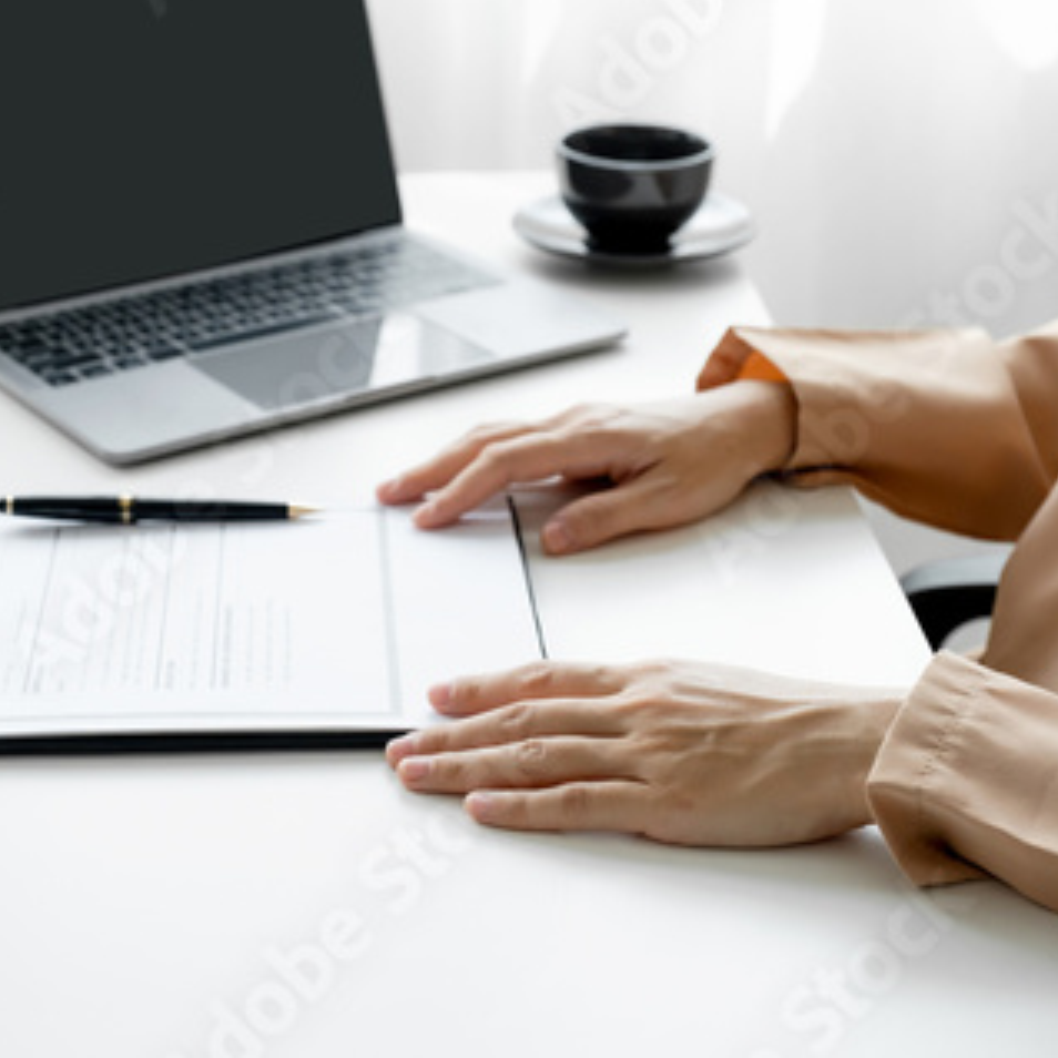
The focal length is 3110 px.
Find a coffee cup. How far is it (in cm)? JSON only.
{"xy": [633, 184], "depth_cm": 162.6}
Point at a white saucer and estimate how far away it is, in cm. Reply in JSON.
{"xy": [683, 247], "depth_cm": 165.6}
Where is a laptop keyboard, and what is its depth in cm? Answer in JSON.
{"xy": [227, 311], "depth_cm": 158.0}
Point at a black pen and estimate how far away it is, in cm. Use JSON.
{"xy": [148, 510], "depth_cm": 137.4}
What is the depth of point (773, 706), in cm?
120.8
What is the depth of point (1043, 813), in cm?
115.2
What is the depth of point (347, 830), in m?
1.184
